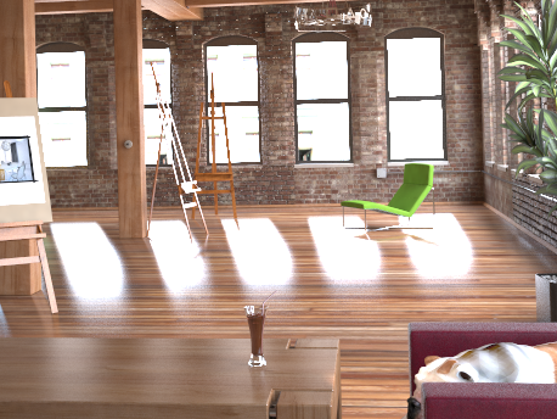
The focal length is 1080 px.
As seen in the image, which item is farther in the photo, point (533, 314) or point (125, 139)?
point (125, 139)

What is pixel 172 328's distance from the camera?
23.3 ft

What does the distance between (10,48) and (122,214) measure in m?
4.72

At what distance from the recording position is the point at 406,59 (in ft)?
57.5

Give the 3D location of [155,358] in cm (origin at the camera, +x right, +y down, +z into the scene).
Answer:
(-40, 48, 353)

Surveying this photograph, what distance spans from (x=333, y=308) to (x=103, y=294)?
6.45 feet

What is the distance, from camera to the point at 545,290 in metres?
6.86

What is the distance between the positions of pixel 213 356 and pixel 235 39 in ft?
47.6

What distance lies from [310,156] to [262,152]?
0.80 metres

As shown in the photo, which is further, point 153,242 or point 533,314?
point 153,242

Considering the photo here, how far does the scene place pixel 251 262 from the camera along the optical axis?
34.4 ft

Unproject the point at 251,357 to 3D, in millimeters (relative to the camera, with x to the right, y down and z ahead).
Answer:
(-88, 458, 3415)

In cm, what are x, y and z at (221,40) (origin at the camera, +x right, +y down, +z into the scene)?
(-93, -279, 1770)

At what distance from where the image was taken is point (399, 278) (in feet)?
30.3

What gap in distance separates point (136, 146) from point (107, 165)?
5094 millimetres

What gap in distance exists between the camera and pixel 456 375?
3.20 m

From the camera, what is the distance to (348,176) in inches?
692

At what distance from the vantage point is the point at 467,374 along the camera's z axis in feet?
10.6

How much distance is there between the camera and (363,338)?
22.0 feet

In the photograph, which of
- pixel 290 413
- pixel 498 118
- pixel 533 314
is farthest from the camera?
pixel 498 118

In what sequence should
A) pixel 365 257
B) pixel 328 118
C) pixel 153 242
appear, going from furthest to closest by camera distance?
pixel 328 118
pixel 153 242
pixel 365 257

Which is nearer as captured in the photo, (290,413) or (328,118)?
(290,413)

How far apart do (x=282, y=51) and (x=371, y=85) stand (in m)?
1.53
